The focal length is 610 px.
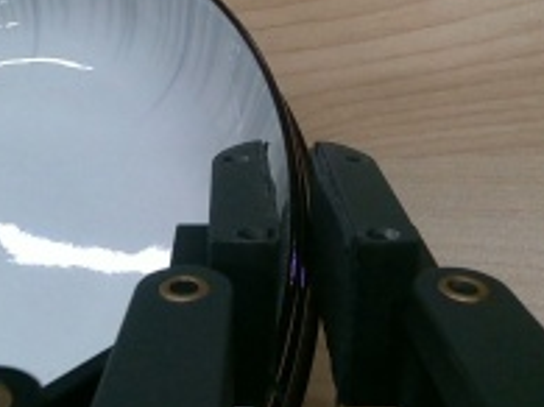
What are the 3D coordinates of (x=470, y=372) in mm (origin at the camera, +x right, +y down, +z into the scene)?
(19, 16, 60)

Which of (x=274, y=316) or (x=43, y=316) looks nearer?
(x=274, y=316)

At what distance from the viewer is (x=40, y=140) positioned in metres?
0.170

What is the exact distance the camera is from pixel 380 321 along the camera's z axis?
0.253 feet

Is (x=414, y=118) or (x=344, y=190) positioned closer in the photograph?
(x=344, y=190)

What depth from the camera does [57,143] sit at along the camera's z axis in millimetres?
169

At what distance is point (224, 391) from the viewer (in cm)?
5.7

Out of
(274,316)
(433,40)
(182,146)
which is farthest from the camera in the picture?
(433,40)

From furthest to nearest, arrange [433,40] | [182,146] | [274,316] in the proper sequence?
[433,40] > [182,146] > [274,316]

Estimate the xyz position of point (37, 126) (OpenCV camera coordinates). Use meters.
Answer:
(-0.068, -0.022, 0.171)

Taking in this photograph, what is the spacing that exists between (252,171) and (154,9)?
0.077 meters

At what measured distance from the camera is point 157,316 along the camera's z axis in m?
0.065

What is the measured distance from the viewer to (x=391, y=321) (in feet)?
0.253

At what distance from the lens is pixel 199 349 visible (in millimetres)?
61

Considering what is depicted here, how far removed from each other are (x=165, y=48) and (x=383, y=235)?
0.096 metres

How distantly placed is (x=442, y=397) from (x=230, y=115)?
85mm

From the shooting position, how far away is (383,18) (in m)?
0.180

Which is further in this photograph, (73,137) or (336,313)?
(73,137)

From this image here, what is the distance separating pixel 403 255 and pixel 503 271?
7.6cm

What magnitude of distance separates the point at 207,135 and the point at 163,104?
21 millimetres

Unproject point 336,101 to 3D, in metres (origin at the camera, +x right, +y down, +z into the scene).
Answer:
(0.018, -0.029, 0.171)

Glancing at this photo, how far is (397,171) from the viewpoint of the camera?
157 mm

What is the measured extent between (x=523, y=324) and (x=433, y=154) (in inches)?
3.76
